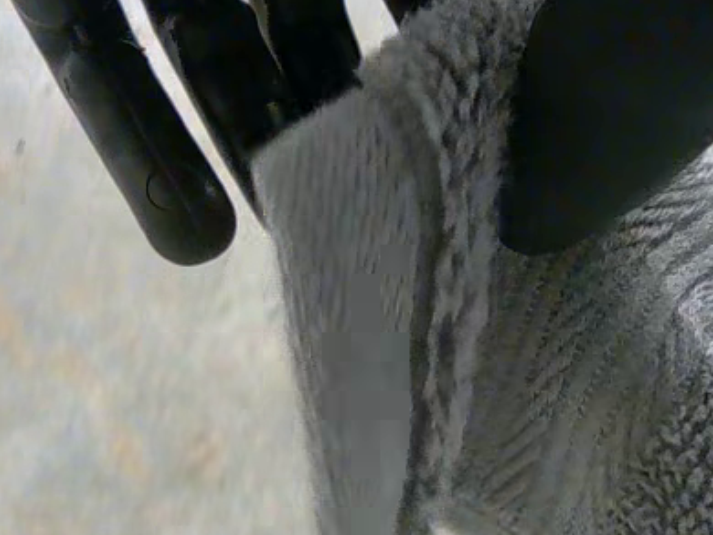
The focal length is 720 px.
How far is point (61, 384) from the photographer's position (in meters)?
0.64

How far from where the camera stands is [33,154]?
0.68 meters

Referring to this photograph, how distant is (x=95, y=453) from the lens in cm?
62.9

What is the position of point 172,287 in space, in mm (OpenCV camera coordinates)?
(-169, 18, 669)

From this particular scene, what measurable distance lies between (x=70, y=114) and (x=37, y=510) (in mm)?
362

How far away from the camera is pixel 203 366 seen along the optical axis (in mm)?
657

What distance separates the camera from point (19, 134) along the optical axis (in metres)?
0.69

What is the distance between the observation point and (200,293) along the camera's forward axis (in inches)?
26.41

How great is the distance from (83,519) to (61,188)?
0.30m

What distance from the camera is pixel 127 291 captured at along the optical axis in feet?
2.18

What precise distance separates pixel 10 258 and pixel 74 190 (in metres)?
0.08

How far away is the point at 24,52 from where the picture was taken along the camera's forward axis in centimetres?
70.4

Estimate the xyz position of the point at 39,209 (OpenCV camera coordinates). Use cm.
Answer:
(-29.3, -5.4, 67.1)

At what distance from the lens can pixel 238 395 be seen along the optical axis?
65.5 centimetres

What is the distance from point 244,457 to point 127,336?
15.1 cm

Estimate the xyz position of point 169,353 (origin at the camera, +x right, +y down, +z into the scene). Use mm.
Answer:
(-169, 77, 656)
